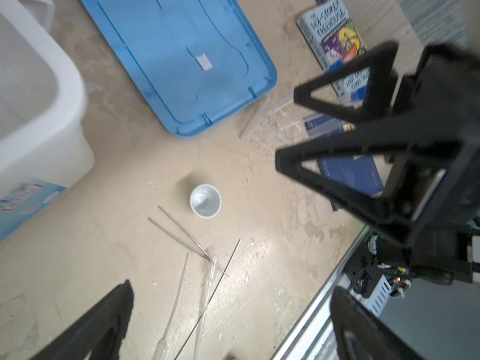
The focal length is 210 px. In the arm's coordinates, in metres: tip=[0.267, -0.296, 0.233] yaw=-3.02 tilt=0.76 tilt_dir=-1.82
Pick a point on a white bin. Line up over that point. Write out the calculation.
White bin: pixel (19, 153)
Going straight down, the gripper lands at: (178, 253)
Offset right in the picture: about -0.109 m
Offset up in the picture: about 0.068 m
Picture right, in the arm's axes = (cos(yaw), sin(yaw)) = (cos(-3.02), sin(-3.02)) = (-0.993, -0.121)
Picture up, in the arm's axes = (-sin(yaw), cos(yaw)) = (0.121, -0.993)
Move = offset right * picture right + offset up * picture up = -0.109 * (-0.993, -0.121) + 0.068 * (0.121, -0.993) = (0.116, -0.054) m
New position = tip + move = (0.267, -0.296) + (0.116, -0.054) = (0.383, -0.350) m
Distance to move = sqrt(0.116^2 + (-0.054)^2) = 0.128 m
Lined up before moving (within 0.02 m)? 0.128 >= 0.02, so no
